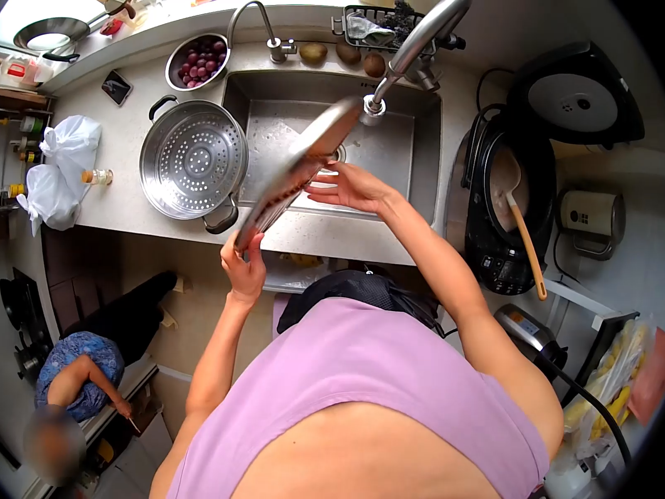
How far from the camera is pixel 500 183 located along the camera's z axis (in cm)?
46.8

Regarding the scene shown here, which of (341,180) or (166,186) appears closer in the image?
(341,180)

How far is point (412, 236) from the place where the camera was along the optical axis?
15.68 inches

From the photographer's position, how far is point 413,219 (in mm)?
398

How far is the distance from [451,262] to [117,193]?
2.764 feet

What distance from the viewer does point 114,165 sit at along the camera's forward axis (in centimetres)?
51.5

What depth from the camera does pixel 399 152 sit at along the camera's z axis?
2.519ft

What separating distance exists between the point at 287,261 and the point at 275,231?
331mm

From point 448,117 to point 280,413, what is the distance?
27.29 inches

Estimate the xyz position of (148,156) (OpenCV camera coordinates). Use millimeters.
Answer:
(-474, -244, 504)

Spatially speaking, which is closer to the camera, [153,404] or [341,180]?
[341,180]

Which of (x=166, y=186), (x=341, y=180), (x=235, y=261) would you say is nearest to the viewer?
(x=235, y=261)

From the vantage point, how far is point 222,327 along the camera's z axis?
0.365 metres

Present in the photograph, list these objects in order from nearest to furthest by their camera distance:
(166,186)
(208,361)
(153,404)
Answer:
1. (208,361)
2. (166,186)
3. (153,404)

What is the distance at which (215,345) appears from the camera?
0.352 meters

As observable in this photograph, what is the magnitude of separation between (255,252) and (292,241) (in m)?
0.233

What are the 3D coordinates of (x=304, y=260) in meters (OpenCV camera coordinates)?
(-0.098, 0.039, 0.897)

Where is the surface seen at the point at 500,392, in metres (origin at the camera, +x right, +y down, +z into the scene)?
(0.153, 0.126, 0.163)

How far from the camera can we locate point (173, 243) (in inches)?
52.73

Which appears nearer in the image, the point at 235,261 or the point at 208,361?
the point at 235,261

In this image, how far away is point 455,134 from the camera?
1.822 feet

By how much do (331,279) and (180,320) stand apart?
4.872 ft

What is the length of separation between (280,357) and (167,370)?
6.299 ft
